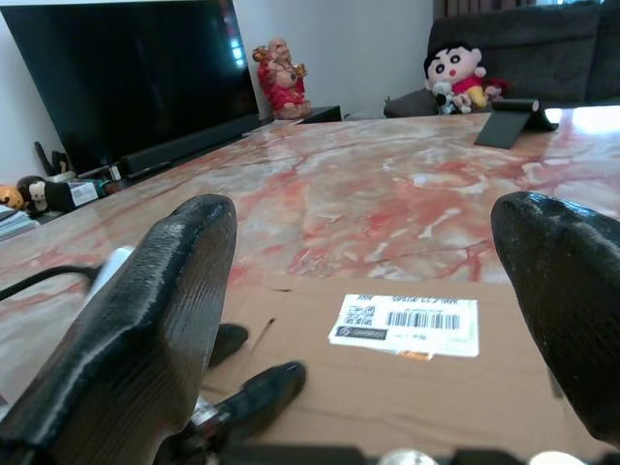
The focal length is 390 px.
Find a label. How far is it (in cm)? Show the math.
Position in the image: (407, 321)
Edges: (335, 322), (479, 328)
Size in pixels = √((479 - 335)² + (328 - 322)²) = 144 px
Real size ≈ 10.0 cm
Distance = focal length · real size / size in pixels = 390 · 10.0 / 144 = 27.1 cm
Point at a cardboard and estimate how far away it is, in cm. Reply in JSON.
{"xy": [407, 396], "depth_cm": 22.2}
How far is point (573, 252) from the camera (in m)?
0.070
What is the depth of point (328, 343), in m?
0.275
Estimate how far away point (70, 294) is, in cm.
42.1
